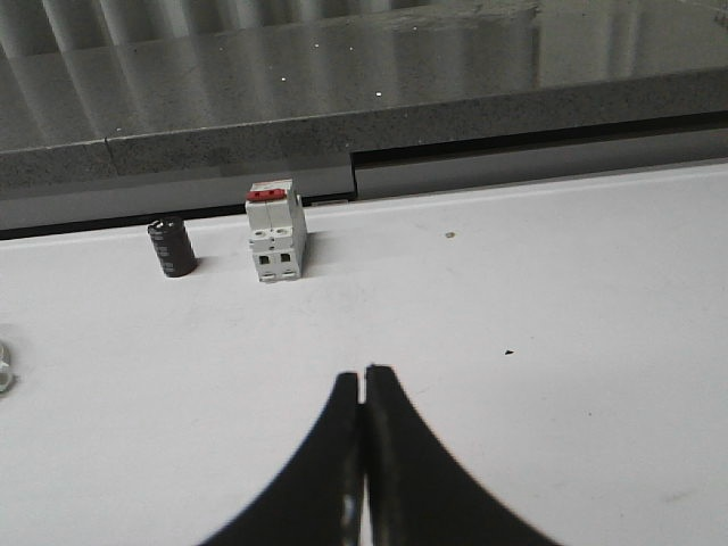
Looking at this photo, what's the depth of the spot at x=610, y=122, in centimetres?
52.5
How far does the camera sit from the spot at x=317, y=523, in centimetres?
6.4
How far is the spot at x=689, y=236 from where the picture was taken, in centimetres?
45.4
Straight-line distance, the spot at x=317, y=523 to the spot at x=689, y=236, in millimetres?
476
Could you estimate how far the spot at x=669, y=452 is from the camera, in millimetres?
287
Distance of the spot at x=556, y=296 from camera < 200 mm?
no
